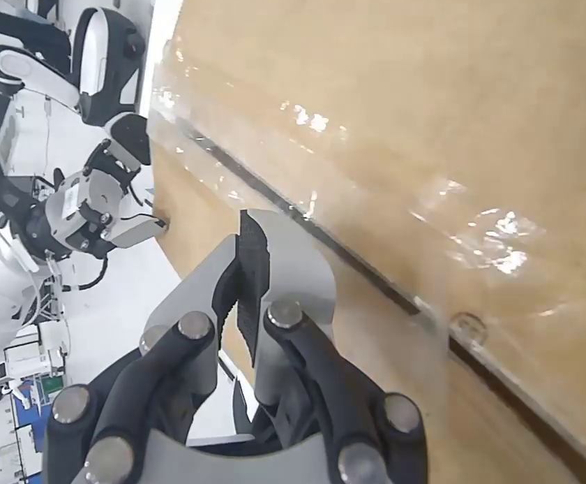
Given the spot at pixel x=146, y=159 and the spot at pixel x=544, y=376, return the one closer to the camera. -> spot at pixel x=544, y=376
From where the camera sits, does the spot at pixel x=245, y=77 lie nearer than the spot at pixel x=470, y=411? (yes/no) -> No
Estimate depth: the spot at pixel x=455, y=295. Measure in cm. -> 10.0
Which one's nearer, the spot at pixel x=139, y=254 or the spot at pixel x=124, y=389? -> spot at pixel x=124, y=389
